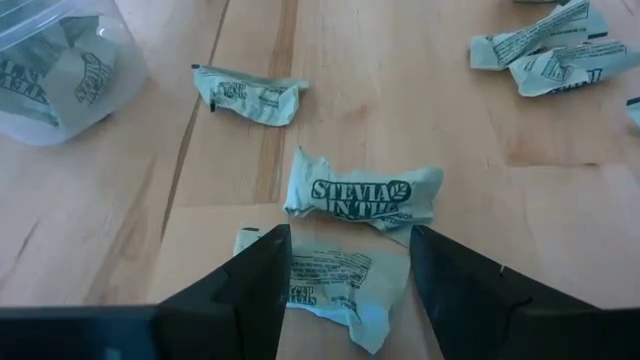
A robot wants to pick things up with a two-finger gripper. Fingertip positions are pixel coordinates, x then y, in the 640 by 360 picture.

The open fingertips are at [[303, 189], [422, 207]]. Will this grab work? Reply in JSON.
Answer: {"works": false, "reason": "too_narrow"}

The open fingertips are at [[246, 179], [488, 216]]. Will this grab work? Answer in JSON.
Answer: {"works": true}

